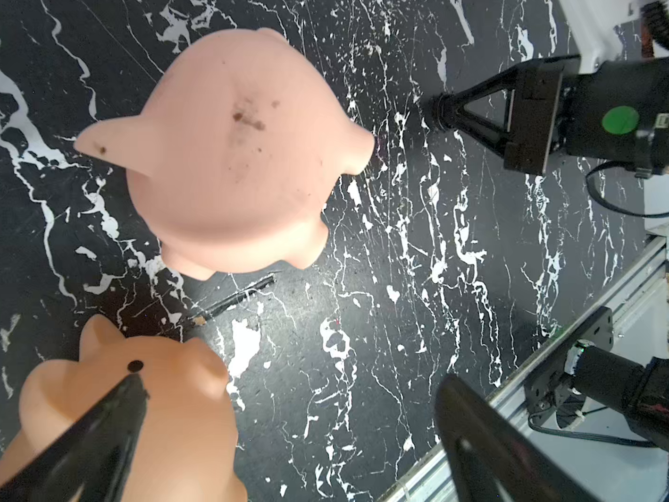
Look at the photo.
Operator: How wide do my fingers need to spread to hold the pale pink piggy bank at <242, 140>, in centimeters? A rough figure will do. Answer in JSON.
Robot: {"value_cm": 9}
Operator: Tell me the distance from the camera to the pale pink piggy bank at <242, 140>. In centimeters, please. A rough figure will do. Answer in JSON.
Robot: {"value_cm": 13}
